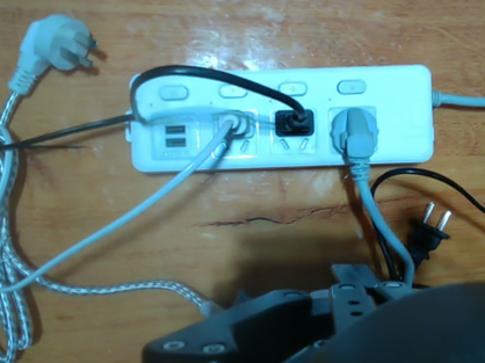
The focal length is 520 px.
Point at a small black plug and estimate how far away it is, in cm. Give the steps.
Position in the image: (428, 236)
Opposite edges: (413, 221), (438, 243)
Span in pixels = √((438 - 413)² + (243 - 221)²) = 33 px
True span ≈ 2.4 cm
Depth = focal length × true span / span in pixels = 520 × 2.4 / 33 = 37.8 cm
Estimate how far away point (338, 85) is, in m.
0.371
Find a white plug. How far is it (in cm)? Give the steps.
Position in the image: (59, 42)
Opposite edges: (18, 63), (89, 32)
Span in pixels = √((89 - 18)² + (63 - 32)²) = 77 px
True span ≈ 5.5 cm
Depth = focal length × true span / span in pixels = 520 × 5.5 / 77 = 37.1 cm
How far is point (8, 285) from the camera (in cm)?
37.7
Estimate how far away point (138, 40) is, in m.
0.399
